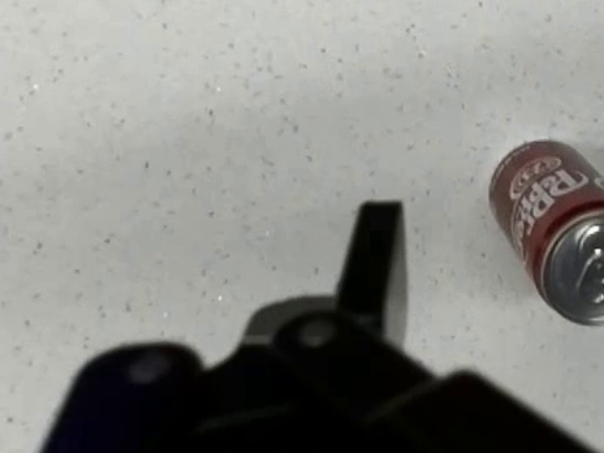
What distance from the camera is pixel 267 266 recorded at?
0.503 metres

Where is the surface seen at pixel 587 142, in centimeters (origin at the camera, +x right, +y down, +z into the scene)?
(15.0, -4.4, 48.6)

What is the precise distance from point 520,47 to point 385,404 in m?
0.395

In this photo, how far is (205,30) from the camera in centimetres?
46.0

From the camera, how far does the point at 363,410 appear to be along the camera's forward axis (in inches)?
3.98

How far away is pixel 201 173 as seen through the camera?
0.485 m

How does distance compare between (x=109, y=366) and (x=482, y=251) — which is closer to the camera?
(x=109, y=366)

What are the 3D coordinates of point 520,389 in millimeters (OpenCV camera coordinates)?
(123, 93, 537)

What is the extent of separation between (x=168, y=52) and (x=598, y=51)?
213 millimetres

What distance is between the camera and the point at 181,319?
1.681 ft

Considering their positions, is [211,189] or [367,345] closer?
[367,345]

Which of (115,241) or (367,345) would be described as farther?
(115,241)

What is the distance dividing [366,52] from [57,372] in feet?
0.738

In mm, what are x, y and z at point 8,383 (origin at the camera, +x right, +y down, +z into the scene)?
(-143, 77, 523)

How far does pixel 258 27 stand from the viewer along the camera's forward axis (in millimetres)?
460

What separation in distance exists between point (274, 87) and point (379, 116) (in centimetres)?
5.4

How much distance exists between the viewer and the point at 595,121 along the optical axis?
48.2 centimetres

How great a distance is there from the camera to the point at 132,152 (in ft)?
1.577

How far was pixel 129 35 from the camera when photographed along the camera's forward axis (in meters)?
0.461

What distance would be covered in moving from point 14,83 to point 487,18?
0.734ft

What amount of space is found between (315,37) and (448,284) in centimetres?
15.1
